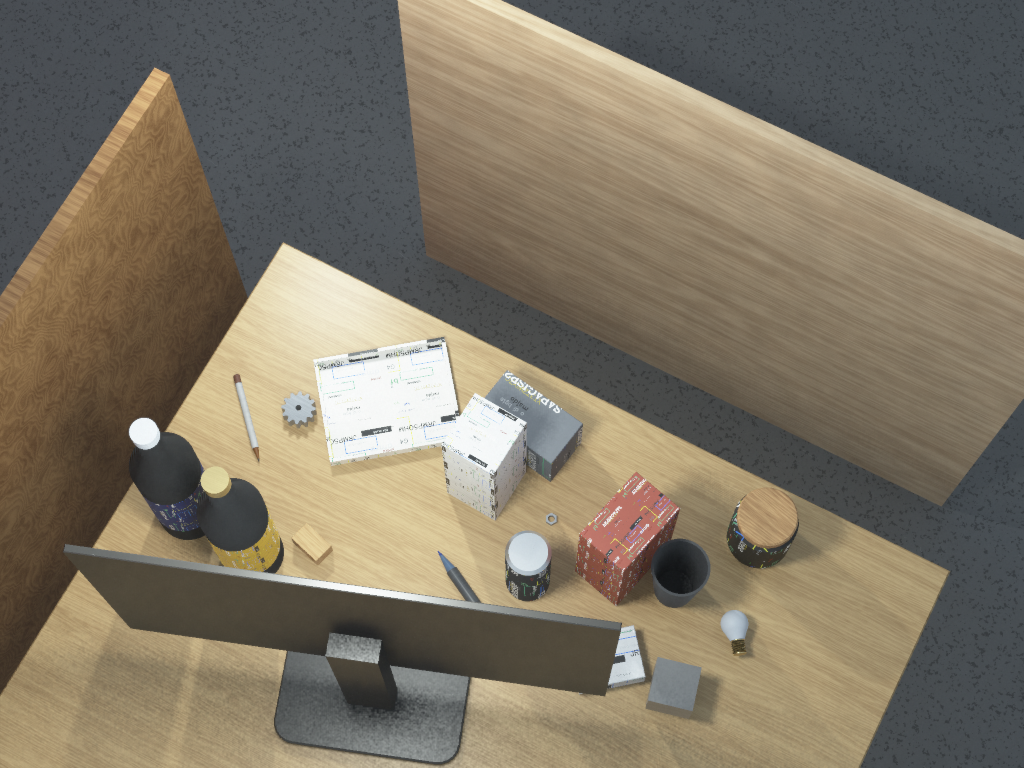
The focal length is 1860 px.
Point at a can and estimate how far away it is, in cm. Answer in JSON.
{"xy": [528, 565], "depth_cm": 210.8}
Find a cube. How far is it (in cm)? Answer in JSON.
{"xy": [673, 688], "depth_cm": 214.1}
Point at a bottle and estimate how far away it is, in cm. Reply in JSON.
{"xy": [167, 477], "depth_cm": 206.3}
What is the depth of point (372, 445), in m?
2.295
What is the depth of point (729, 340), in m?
2.845
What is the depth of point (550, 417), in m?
2.231
